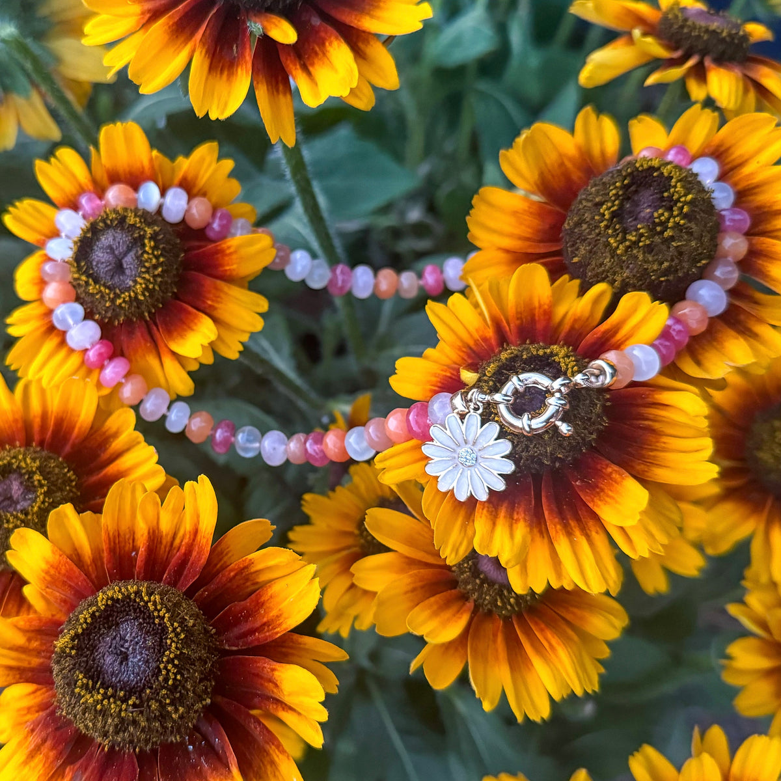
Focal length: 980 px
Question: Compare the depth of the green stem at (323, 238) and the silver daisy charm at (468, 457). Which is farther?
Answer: green stem

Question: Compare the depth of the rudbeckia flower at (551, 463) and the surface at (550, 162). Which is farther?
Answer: surface at (550, 162)

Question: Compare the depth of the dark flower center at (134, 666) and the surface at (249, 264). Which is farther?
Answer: surface at (249, 264)

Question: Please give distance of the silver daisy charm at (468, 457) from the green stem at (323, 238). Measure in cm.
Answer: 8.7

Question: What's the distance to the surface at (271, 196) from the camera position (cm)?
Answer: 26.4

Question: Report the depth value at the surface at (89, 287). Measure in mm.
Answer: 192

